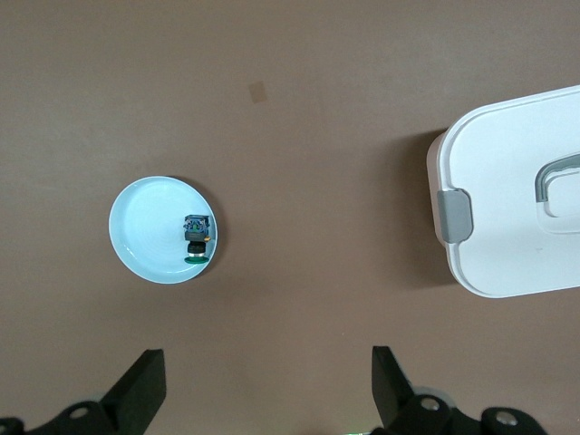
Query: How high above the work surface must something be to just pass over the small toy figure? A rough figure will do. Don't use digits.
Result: thirty-three millimetres
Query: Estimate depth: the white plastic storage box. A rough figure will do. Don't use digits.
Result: four hundred four millimetres
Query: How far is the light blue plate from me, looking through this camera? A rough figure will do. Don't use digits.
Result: six hundred four millimetres
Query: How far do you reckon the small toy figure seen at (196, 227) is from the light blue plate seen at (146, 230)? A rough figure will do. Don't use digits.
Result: one hundred two millimetres
